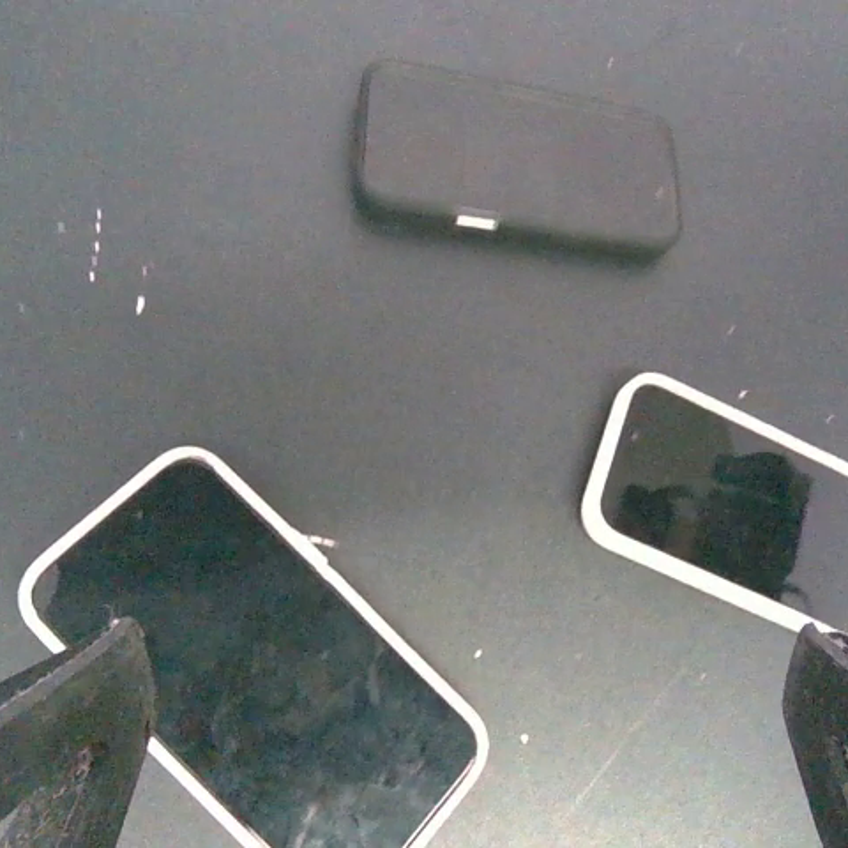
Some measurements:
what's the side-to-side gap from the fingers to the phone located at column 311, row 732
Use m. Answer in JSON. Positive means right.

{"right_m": -0.051}

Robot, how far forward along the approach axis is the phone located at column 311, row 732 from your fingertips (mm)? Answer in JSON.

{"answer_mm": 86}

